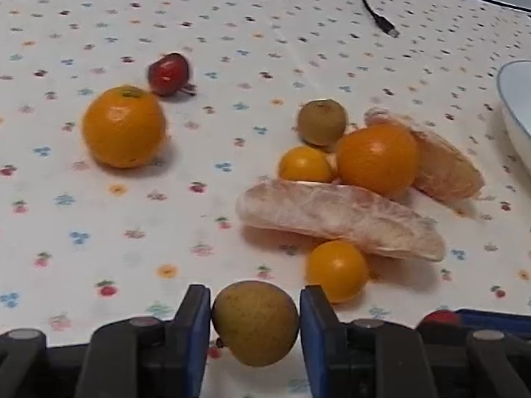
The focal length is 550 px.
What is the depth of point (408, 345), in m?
0.095
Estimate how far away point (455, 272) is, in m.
0.252
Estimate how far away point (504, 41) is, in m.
0.549
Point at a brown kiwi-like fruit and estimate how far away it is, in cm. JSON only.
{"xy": [254, 316], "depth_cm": 15.0}
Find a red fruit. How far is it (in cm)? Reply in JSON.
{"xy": [167, 75], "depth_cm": 29.9}
